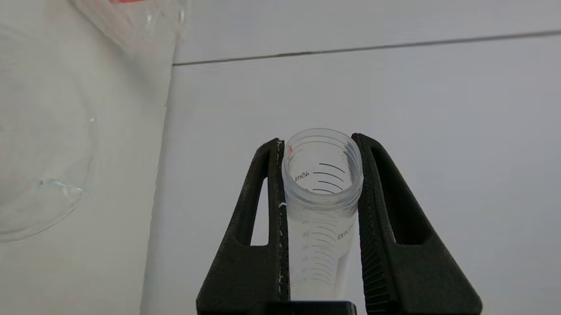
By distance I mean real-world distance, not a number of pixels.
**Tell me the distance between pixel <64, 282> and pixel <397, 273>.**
Estimated: 272 millimetres.

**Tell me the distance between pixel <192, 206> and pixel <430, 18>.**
Estimated: 388 millimetres.

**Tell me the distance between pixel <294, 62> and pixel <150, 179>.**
Estimated: 236 millimetres.

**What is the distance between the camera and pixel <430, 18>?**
Somewhere near 407 millimetres.

